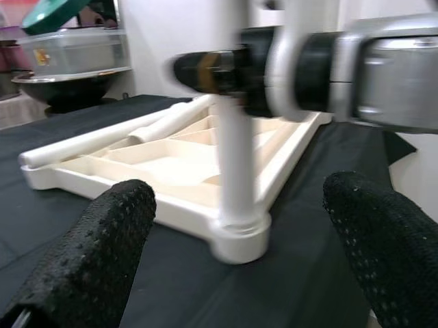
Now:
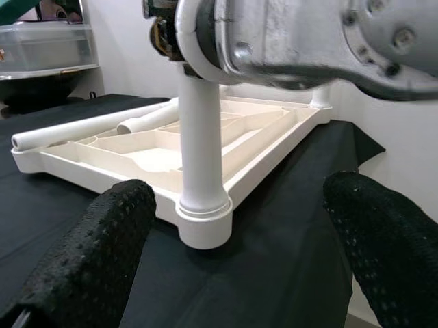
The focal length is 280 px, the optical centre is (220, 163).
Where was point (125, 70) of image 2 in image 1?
[156, 71]
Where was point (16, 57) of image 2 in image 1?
[59, 61]
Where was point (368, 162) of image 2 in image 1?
[399, 162]
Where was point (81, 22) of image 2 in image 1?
[116, 27]
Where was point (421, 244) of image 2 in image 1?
on the gripper
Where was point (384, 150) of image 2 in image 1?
[415, 150]
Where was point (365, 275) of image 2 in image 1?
on the gripper
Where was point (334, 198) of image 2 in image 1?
on the gripper
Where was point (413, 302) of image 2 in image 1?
on the gripper
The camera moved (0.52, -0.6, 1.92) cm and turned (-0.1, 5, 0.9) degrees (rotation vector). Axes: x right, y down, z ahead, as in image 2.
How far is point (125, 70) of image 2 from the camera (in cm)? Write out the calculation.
Match in image 1: (156, 71)
Lens distortion: small
With the camera's turn undone = (156, 71) rotated by (0.1, -5, -0.9) degrees = (128, 69)
Parallax in x = 128 − 125 = 3 px, too small to triangulate
Depth by eye ≈ 88.0 cm
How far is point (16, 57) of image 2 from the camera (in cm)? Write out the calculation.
Match in image 1: (59, 61)
Lens distortion: small
With the camera's turn undone = (59, 61) rotated by (0.1, -5, -0.9) degrees = (23, 57)
Parallax in x = 23 − 16 = 7 px, too small to triangulate
Depth by eye ≈ 79.9 cm
